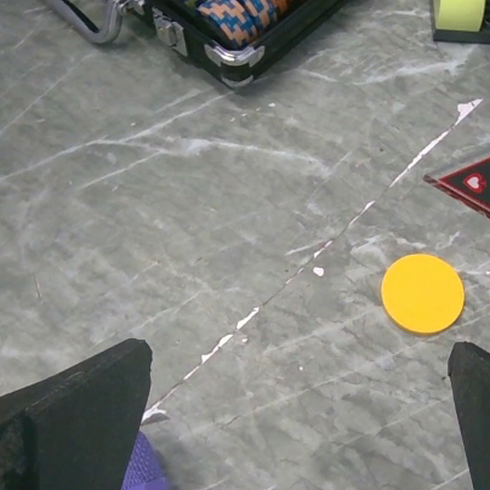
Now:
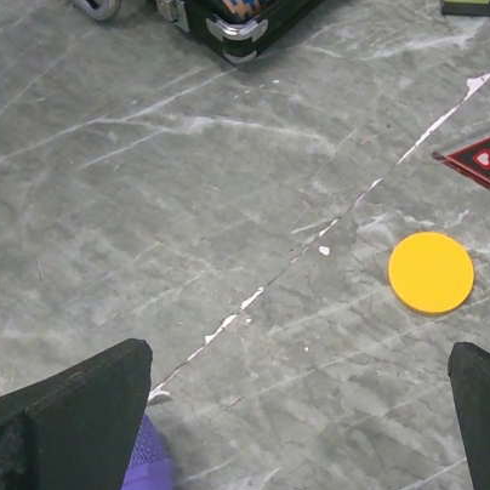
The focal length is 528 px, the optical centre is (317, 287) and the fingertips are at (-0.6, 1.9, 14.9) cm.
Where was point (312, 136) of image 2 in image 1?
[307, 159]
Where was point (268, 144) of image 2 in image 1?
[264, 167]
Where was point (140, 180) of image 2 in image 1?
[138, 200]
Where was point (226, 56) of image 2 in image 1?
[223, 80]
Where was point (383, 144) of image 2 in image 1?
[377, 168]
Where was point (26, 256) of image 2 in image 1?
[25, 275]
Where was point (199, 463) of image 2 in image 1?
[195, 482]
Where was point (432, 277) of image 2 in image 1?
[423, 297]
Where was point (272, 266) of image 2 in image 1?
[267, 286]
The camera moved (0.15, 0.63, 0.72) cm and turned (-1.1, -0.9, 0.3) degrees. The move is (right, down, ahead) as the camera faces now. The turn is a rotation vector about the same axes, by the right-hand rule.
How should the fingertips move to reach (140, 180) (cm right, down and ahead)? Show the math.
Match in image 1: (138, 200)
Lens distortion: small, but the point shifts too little to triangulate reliably
Estimated depth ≈ 33.0 cm
Right of the camera = (x - centre x) × depth / focal length = (140 - 317) × 33.0 / 528 = -11.1 cm
Down from the camera = (y - centre y) × depth / focal length = (180 - 287) × 33.0 / 528 = -6.7 cm
From the fingertips = (right, down, depth) - fingertips = (-11.1, -6.7, 33.0) - (-0.6, 1.9, 14.9) = (-10.5, -8.6, 18.1) cm
Between the fingers? no
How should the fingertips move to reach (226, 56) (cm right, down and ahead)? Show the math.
Match in image 1: (223, 80)
Lens distortion: small, but the point shifts too little to triangulate reliably
Estimated depth ≈ 34.6 cm
Right of the camera = (x - centre x) × depth / focal length = (226 - 317) × 34.6 / 528 = -6.0 cm
Down from the camera = (y - centre y) × depth / focal length = (56 - 287) × 34.6 / 528 = -15.1 cm
From the fingertips = (right, down, depth) - fingertips = (-6.0, -15.1, 34.6) - (-0.6, 1.9, 14.9) = (-5.4, -17.0, 19.7) cm
Between the fingers? no
